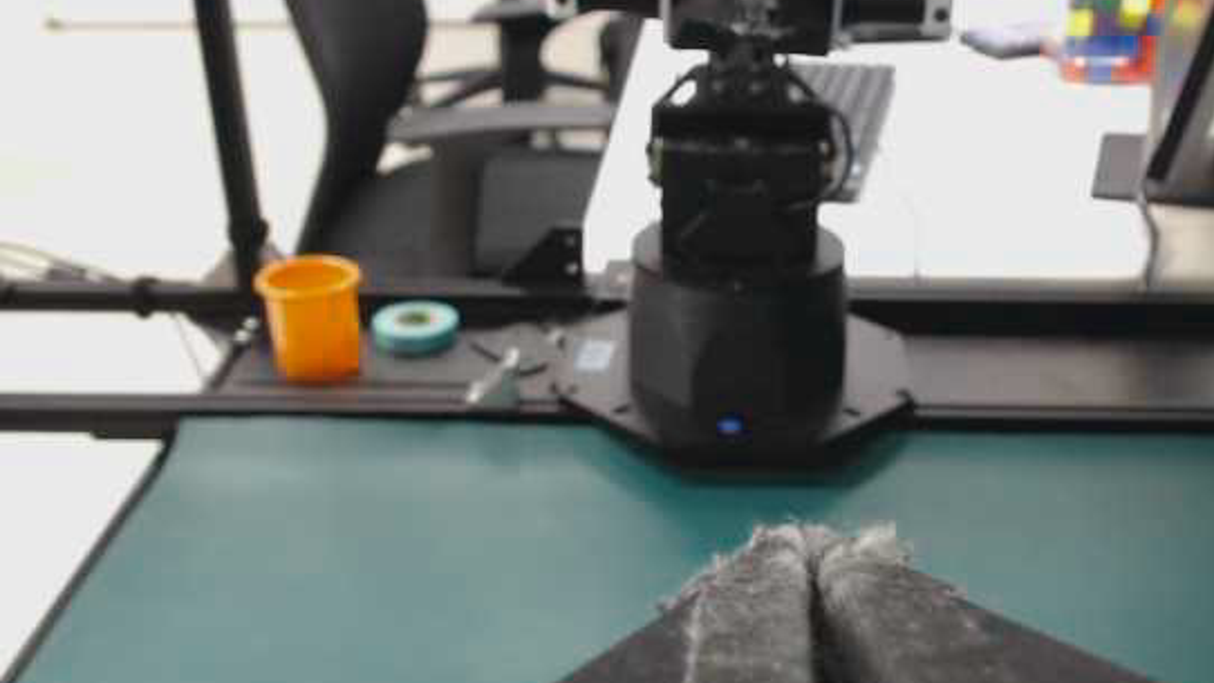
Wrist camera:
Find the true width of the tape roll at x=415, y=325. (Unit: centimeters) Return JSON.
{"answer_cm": 5.7}
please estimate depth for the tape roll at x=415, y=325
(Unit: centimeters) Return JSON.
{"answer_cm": 94.1}
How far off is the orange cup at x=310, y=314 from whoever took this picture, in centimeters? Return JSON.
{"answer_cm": 86.8}
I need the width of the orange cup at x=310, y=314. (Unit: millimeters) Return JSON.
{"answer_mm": 55}
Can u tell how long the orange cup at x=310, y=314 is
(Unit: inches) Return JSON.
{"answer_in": 3.3}
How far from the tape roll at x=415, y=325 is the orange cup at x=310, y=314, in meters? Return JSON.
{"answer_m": 0.088}
